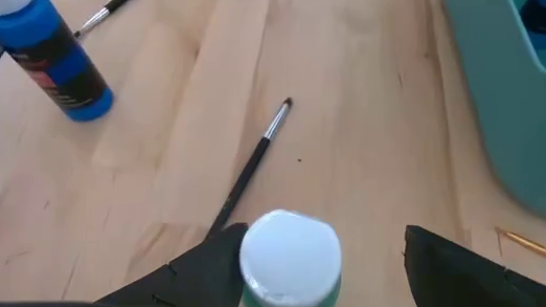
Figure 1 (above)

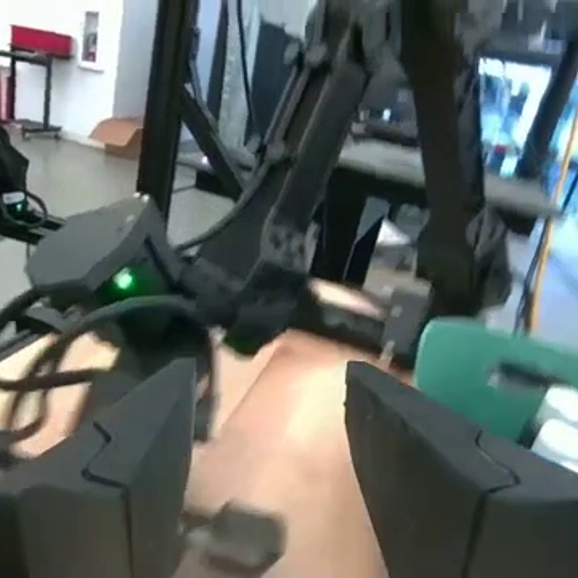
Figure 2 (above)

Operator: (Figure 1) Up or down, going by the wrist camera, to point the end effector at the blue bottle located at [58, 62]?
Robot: Head up to aim at the blue bottle located at [58, 62].
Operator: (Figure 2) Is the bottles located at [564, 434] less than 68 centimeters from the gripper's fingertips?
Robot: Yes
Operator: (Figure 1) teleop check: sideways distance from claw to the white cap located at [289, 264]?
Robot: 1.3 centimeters left to line up with the white cap located at [289, 264].
